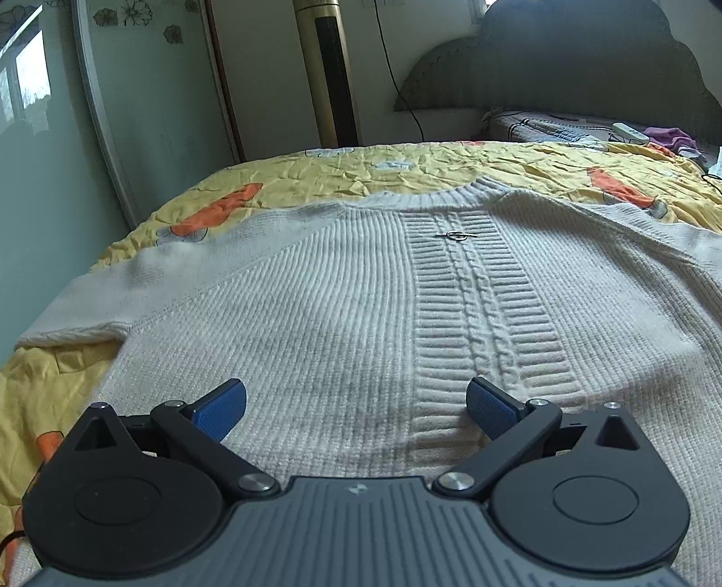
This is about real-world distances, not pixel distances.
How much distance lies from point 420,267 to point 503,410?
16.9cm

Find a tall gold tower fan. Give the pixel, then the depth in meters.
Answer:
[327, 71], 0.863 meters

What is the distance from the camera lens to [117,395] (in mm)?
179

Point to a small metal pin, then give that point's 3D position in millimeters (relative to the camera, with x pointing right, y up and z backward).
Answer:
(456, 235), at (87, 52, -300)

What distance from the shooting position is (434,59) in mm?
1159

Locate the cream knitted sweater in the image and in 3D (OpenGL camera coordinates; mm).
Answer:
[361, 288], at (0, 3, -249)

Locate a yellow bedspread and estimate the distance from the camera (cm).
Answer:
(316,171), 56.9 cm

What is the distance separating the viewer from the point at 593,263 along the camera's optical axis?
244 millimetres

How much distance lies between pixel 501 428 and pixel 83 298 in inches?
16.62

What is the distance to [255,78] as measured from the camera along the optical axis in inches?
50.49

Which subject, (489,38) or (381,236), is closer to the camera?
(381,236)

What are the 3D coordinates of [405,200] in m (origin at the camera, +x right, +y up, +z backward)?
(0.050, 0.104, -0.373)

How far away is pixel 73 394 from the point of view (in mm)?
192

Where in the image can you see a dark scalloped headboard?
(589,65)

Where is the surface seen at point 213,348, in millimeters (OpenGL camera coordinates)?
(-99, -36, -213)

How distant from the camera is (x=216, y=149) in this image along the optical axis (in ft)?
4.255

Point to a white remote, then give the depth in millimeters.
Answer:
(629, 133), 818 millimeters

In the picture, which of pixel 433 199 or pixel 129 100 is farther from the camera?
pixel 129 100

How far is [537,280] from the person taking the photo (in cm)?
23.1

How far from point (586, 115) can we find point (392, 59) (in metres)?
0.939

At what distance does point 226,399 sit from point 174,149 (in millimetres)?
1213

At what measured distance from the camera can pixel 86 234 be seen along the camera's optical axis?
0.674 meters

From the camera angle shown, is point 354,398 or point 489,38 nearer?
point 354,398
